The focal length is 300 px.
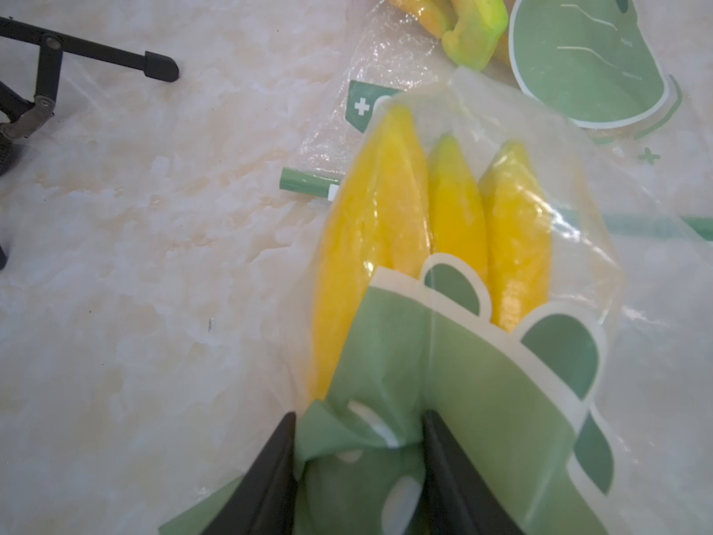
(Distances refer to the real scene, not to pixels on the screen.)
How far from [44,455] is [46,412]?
20 mm

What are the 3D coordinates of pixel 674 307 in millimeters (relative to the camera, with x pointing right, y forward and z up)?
(167, 154, -20)

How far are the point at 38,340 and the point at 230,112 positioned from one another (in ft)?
0.577

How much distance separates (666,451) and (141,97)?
0.376 metres

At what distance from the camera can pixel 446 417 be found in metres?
0.082

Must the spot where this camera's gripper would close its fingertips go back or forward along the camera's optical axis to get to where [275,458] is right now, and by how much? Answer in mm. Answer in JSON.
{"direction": "back", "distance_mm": 21}

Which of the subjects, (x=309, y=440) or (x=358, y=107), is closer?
(x=309, y=440)

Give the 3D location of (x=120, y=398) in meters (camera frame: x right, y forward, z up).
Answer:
(-0.125, 0.163, -0.065)

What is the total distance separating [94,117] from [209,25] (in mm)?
114

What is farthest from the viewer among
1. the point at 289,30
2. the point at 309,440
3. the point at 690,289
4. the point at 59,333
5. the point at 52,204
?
the point at 289,30

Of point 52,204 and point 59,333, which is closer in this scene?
point 59,333

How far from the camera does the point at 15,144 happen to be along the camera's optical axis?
0.730ft

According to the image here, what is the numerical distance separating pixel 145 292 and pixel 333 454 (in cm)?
15.9

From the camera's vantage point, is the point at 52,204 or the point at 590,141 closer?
the point at 590,141

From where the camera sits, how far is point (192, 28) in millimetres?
248

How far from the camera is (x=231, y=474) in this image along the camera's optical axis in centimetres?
14.8

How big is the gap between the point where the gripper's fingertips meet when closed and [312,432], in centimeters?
2.3

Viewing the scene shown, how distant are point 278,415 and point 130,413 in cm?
7.9

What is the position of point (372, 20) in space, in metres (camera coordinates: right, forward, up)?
(0.013, 0.236, 0.185)

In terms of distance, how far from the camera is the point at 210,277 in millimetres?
180

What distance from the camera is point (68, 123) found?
22.6cm

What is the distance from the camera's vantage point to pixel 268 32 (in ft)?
0.790

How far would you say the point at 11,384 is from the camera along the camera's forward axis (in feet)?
0.558

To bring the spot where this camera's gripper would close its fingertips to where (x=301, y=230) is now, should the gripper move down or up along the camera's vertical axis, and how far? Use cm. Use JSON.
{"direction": "up", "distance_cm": 7.0}

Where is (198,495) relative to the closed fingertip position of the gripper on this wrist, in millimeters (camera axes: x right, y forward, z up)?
(-77, 50, -53)

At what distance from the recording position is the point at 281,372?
0.160 metres

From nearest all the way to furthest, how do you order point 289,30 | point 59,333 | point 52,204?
point 59,333 → point 52,204 → point 289,30
